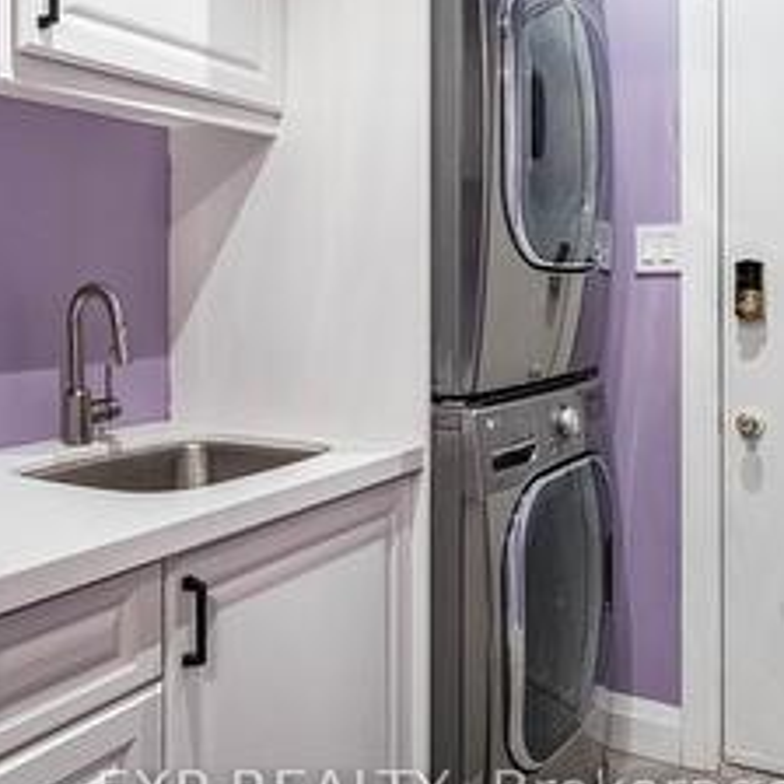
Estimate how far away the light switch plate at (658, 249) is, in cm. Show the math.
Endpoints: (658, 223), (658, 276)
Actual size ≈ 13.7 cm
Size in the image = 276 - 223 = 53 px
Focal length ≈ 920 px
Depth = focal length * actual size / size in the image = 920 * 13.7 / 53 = 237.8 cm
